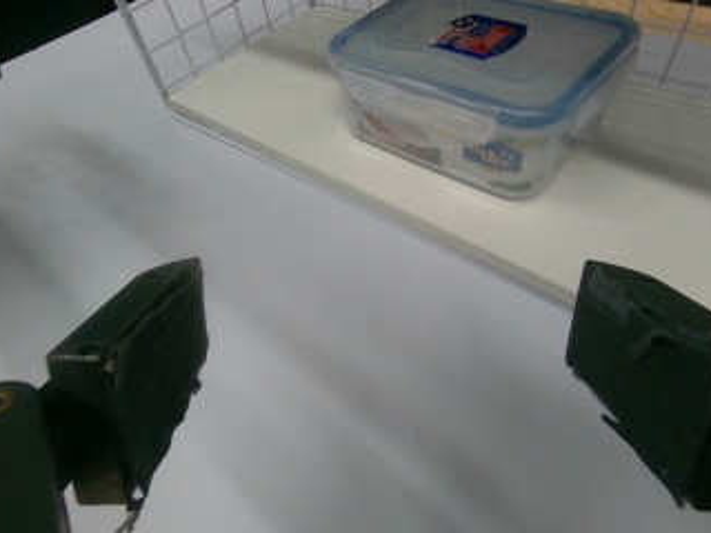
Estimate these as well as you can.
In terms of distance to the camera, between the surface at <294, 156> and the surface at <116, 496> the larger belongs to the surface at <294, 156>.
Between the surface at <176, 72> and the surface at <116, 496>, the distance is 37.5 cm.
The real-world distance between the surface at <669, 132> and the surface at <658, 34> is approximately 11.8 cm.
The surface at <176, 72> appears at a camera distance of 37.4 cm.
